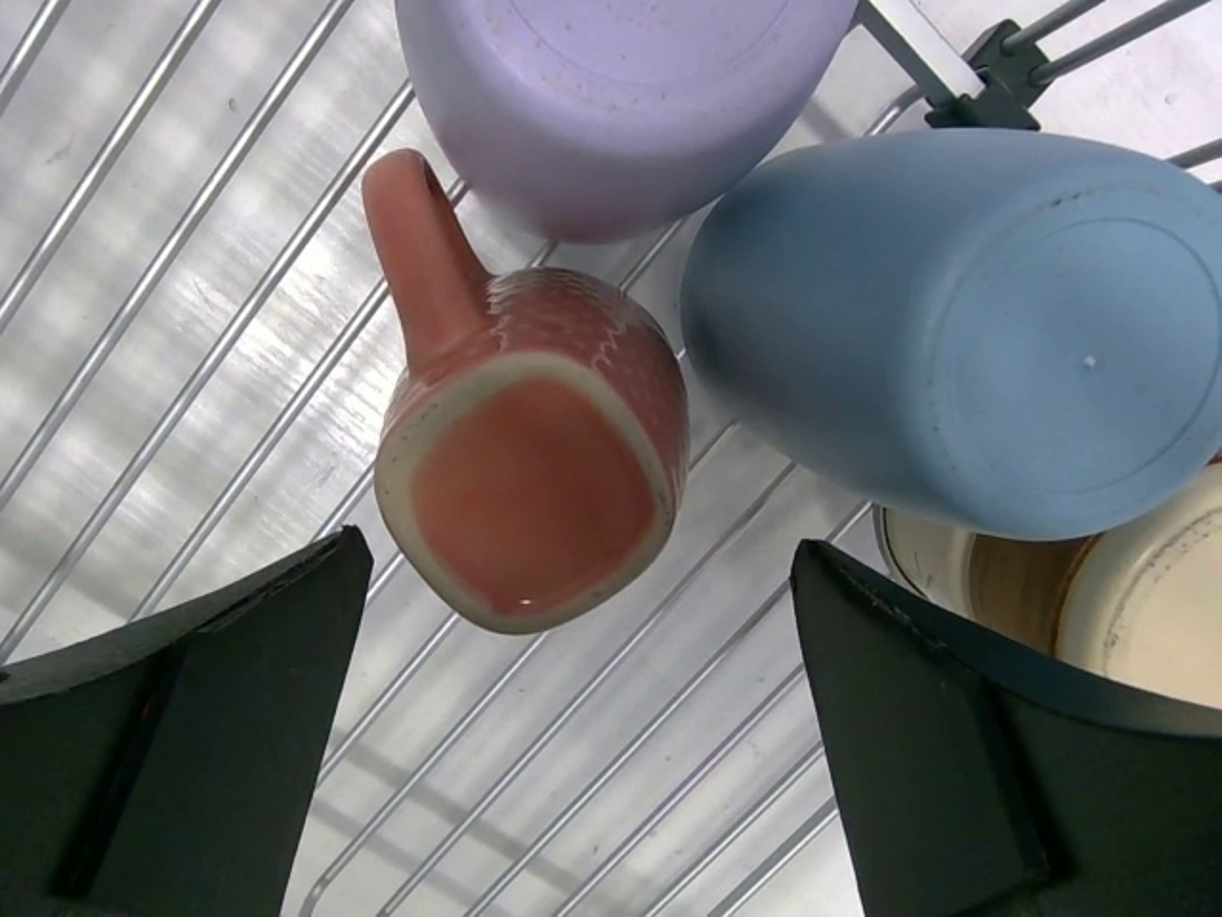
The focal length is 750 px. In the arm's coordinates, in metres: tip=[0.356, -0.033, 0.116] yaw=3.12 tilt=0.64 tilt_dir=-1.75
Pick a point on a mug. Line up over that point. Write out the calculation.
Mug: pixel (531, 459)
Where the gripper would land: (578, 552)
Error right in the image ≈ -0.010 m
Error up in the image ≈ 0.026 m
Image right, in the arm's axes = (cos(yaw), sin(yaw)) = (cos(3.12), sin(3.12)) = (-1.000, 0.022)
Image up, in the arm's axes = (-sin(yaw), cos(yaw)) = (-0.022, -1.000)
Move = error right * image right + error up * image up = -0.010 * (-1.000, 0.022) + 0.026 * (-0.022, -1.000) = (0.009, -0.026) m
Target = tip + move = (0.356, -0.033) + (0.009, -0.026) = (0.365, -0.059) m
Length of the move = sqrt(0.009^2 + (-0.026)^2) = 0.028 m
Already lined up (within 0.02 m)? 0.028 >= 0.02, so no
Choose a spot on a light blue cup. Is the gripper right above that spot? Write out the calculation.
Light blue cup: pixel (965, 319)
Where the gripper would land: (578, 552)
Error right in the image ≈ 0.047 m
Error up in the image ≈ 0.049 m
Image right, in the arm's axes = (cos(yaw), sin(yaw)) = (cos(3.12), sin(3.12)) = (-1.000, 0.022)
Image up, in the arm's axes = (-sin(yaw), cos(yaw)) = (-0.022, -1.000)
Move = error right * image right + error up * image up = 0.047 * (-1.000, 0.022) + 0.049 * (-0.022, -1.000) = (-0.048, -0.048) m
Target = tip + move = (0.356, -0.033) + (-0.048, -0.048) = (0.308, -0.081) m
Length of the move = sqrt((-0.048)^2 + (-0.048)^2) = 0.068 m
Lined up (within 0.02 m)? 0.068 >= 0.02, so no
